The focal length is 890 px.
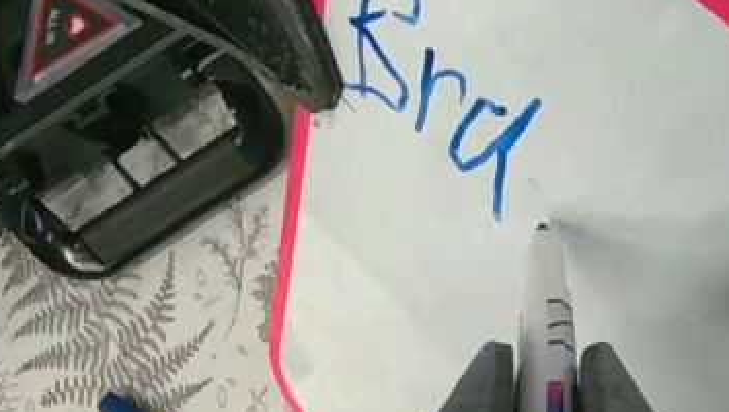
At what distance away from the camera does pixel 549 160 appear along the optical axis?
0.20 m

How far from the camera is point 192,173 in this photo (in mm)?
444

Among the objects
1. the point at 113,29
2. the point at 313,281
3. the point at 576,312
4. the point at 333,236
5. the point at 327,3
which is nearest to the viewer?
the point at 576,312

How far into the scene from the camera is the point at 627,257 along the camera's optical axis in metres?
0.19

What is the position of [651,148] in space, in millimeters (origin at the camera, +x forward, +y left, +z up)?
(170, -57, 12)

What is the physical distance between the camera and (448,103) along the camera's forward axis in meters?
0.22

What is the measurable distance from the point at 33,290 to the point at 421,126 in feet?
1.06

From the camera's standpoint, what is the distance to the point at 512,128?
20.2 centimetres

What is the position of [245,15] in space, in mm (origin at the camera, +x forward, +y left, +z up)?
(259, 31, 52)

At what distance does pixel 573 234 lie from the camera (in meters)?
0.20

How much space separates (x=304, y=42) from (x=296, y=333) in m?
0.14

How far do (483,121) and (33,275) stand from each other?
1.145 feet

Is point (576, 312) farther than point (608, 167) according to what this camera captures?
Yes

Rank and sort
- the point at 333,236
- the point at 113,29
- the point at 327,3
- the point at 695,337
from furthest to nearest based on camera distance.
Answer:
1. the point at 113,29
2. the point at 333,236
3. the point at 327,3
4. the point at 695,337

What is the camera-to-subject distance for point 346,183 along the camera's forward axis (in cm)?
27.6

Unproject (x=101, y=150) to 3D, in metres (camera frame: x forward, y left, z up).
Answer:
(0.479, 0.126, 0.027)

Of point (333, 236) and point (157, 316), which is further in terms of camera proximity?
point (157, 316)

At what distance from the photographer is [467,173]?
0.731 feet

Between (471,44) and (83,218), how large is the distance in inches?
13.19

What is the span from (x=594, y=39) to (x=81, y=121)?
0.32 metres

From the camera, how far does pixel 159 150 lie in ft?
1.55

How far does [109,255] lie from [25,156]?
0.06m
